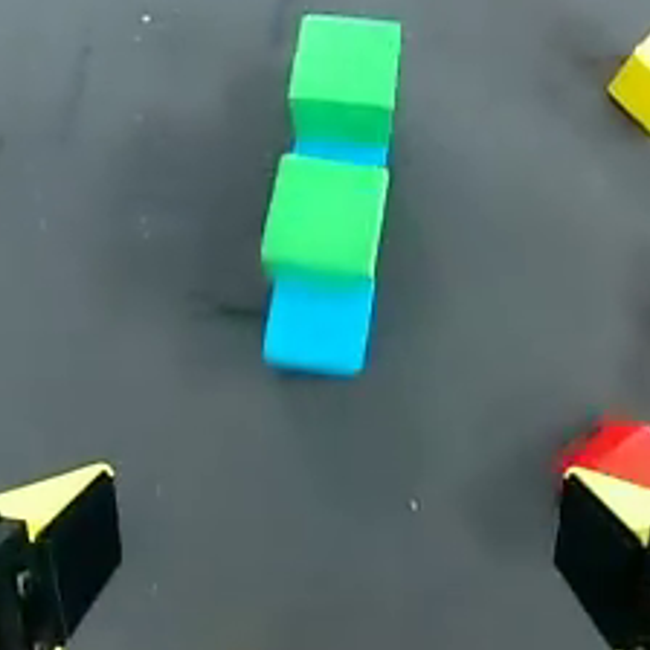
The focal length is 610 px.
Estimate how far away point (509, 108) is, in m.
0.231
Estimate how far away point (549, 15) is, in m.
0.242
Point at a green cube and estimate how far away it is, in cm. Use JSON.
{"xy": [323, 224], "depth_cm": 16.0}
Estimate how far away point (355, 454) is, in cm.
20.2
